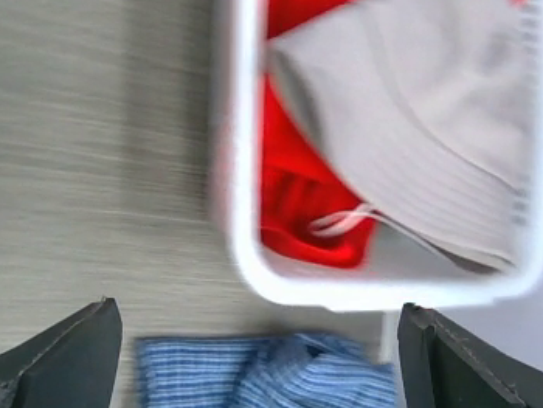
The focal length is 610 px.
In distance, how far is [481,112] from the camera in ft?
1.172

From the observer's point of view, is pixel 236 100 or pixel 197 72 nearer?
pixel 236 100

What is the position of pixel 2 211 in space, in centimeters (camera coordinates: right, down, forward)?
(-14.9, 0.4, 33.7)

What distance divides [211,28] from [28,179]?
6.15 inches

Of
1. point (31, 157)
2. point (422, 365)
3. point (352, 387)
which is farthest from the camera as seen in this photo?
point (352, 387)

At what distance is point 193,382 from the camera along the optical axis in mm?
379

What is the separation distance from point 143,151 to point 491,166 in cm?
21.3

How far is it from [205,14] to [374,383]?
0.900ft

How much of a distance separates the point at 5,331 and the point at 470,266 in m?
0.296

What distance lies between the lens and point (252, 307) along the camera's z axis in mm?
423

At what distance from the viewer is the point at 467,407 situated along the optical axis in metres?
0.103

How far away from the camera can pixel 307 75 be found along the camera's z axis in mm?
299

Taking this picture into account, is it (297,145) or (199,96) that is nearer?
(297,145)

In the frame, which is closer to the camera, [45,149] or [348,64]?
[348,64]

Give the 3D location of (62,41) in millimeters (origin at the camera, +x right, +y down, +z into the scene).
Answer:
(-121, -94, 358)

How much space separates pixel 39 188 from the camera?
34.8 cm

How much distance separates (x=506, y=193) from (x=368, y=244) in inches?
3.59

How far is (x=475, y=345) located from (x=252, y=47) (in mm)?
224

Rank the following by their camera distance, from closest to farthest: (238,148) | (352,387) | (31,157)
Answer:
(238,148)
(31,157)
(352,387)

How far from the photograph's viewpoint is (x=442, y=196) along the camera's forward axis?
354mm

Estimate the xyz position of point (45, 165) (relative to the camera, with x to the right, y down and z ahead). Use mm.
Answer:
(-130, -22, 350)

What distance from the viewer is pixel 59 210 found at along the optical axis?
1.161 ft

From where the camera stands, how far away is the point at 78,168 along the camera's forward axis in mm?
360
